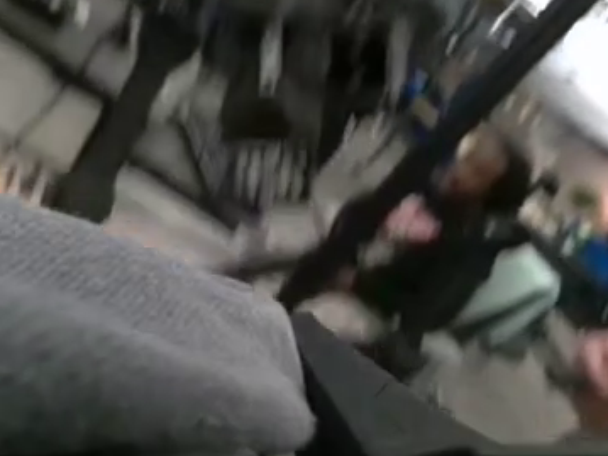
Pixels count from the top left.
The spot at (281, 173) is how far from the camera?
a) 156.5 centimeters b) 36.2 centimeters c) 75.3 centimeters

b

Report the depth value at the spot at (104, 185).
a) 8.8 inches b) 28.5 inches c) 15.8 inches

b

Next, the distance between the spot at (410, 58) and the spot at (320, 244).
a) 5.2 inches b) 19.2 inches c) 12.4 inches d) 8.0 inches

b

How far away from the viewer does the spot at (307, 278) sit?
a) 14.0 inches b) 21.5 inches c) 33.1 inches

c

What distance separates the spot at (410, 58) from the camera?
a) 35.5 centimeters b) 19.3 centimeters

a

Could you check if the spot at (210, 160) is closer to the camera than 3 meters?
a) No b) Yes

b

